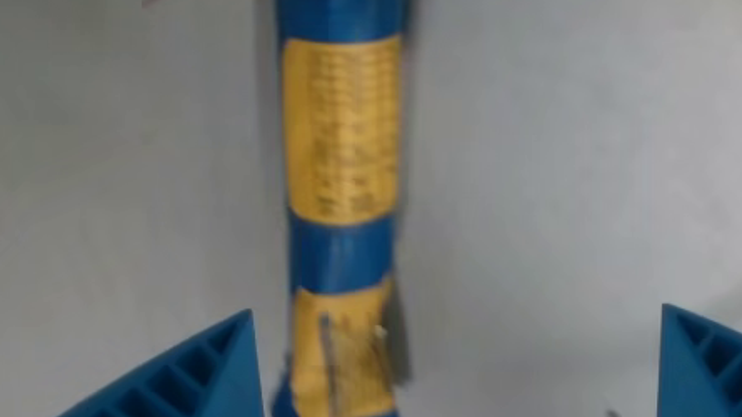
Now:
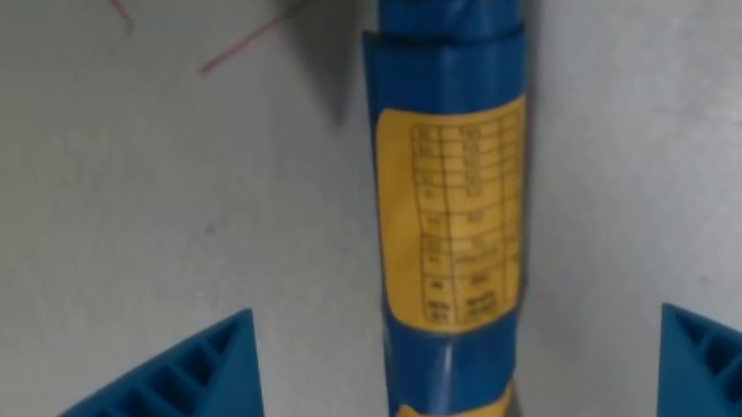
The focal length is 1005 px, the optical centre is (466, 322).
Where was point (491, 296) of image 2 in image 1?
[369, 196]
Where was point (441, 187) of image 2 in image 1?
[330, 103]
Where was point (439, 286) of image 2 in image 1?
[327, 184]
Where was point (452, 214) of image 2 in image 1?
[339, 125]
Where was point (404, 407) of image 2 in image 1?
[300, 289]
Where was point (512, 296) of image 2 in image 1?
[389, 200]
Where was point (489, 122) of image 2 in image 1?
[369, 52]
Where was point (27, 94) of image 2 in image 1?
out of view
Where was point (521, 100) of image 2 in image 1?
[396, 38]
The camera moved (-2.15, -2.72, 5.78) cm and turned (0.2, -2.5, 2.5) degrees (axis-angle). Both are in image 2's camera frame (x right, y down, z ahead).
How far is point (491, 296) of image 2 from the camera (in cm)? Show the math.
Same point in image 1: (369, 196)
Lens distortion: small
With the camera's turn undone = (369, 196) rotated by (-0.2, 2.5, -2.5) degrees = (408, 203)
Shift in y = 203 - 296 = -93 px
Pixels from centre = 203 - 322 = -119 px
Depth = (focal length × move down - pixels from centre × move ahead) / shift = (1005 × (-2.72) - (-119) × 5.78) / (-93) = (-2733.6 - (-687.82)) / (-93) = -2045.78 / (-93) = 22.0 cm
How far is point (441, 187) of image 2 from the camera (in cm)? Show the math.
Same point in image 1: (330, 103)
Lens distortion: small
With the camera's turn undone = (330, 103) rotated by (-0.2, 2.5, -2.5) degrees = (365, 113)
Shift in x = 365 - 441 = -76 px
Pixels from centre = 365 - 466 = -101 px
Depth = (focal length × move right - pixels from centre × move ahead) / shift = (1005 × (-2.15) - (-101) × 5.78) / (-76) = (-2160.75 - (-583.78)) / (-76) = -1576.97 / (-76) = 20.7 cm
